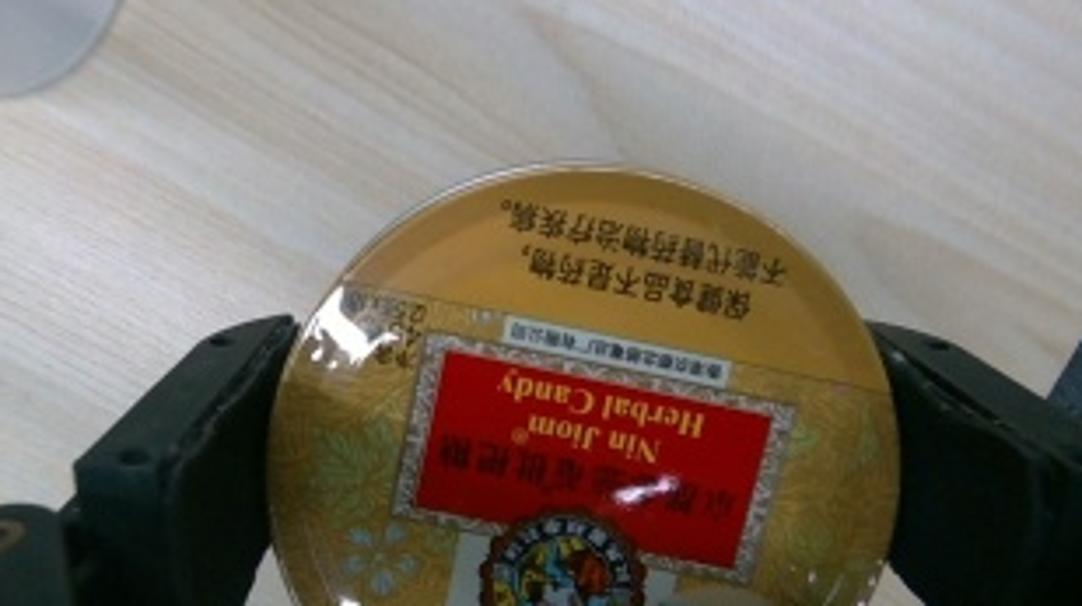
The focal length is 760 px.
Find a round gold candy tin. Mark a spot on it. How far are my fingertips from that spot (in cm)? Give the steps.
Where the fingertips would meet: at (563, 362), depth ≈ 11.2 cm
Round gold candy tin: at (583, 446), depth ≈ 7.2 cm
Forward = object depth − fingertip depth = 7.2 − 11.2 = -4.0 cm
Right of the fingertips ≈ -0.1 cm
Down from the fingertips ≈ 0.6 cm
Straight-line distance = √(forward² + right² + down²) = √((-4.0)² + (-0.1)² + 0.6²) = 4.0 cm
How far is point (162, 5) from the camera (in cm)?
16.5
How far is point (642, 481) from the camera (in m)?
0.07
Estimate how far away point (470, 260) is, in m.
0.07
